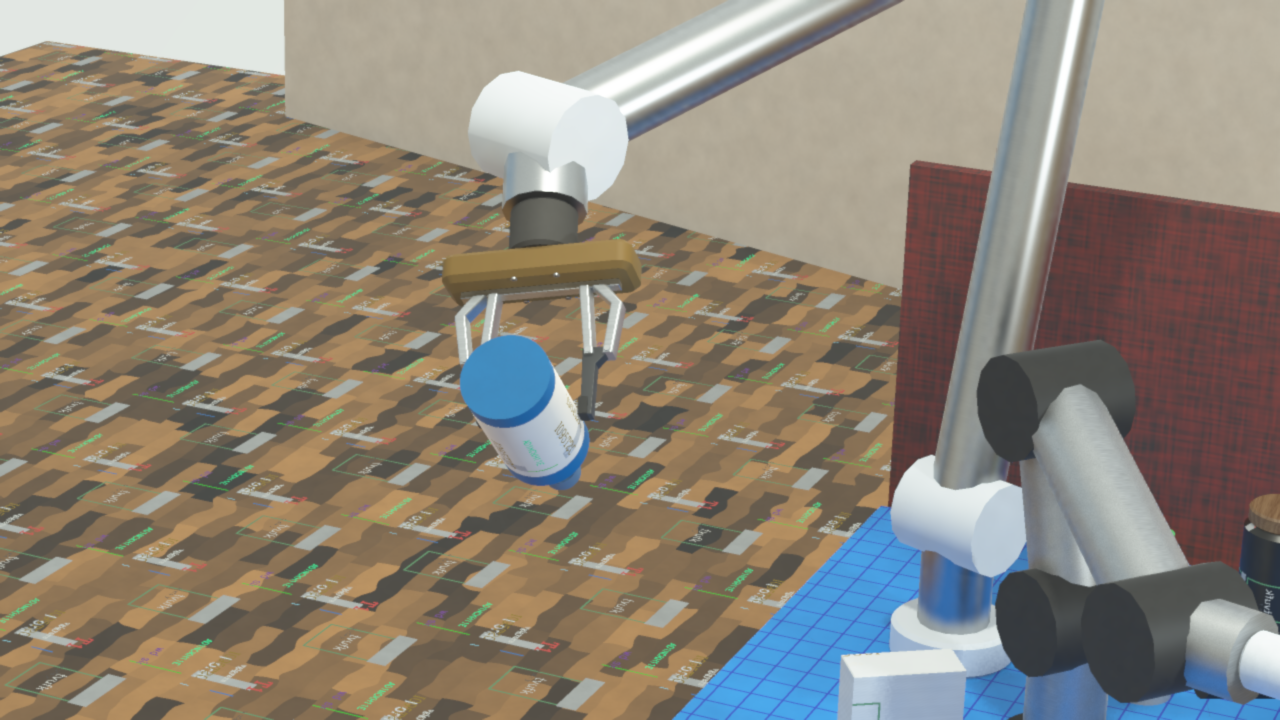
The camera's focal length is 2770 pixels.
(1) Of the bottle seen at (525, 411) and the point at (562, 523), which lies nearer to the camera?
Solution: bottle seen at (525, 411)
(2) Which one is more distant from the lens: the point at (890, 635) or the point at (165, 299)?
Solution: point at (165, 299)
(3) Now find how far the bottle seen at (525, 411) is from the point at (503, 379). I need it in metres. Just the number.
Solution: 0.03
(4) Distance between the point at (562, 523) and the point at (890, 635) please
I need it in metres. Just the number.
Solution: 2.35
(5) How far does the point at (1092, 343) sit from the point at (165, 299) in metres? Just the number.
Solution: 3.95
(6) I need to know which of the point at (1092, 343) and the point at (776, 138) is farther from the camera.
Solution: point at (776, 138)
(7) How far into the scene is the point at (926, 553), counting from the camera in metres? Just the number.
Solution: 2.54
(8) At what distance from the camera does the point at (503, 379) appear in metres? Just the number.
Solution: 2.03
